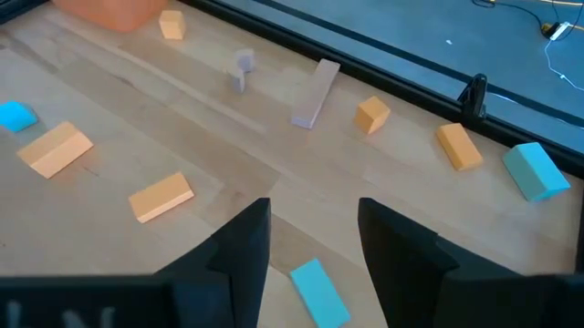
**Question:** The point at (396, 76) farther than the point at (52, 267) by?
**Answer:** ~5.1 inches

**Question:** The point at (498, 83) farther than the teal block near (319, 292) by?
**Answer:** ~53.2 inches

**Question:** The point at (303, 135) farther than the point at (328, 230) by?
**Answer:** ~2.6 inches

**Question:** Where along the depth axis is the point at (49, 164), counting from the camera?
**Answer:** ~13.1 inches

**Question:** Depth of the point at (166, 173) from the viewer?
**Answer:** ~13.8 inches

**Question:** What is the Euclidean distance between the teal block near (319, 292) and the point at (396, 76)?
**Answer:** ~12.2 inches

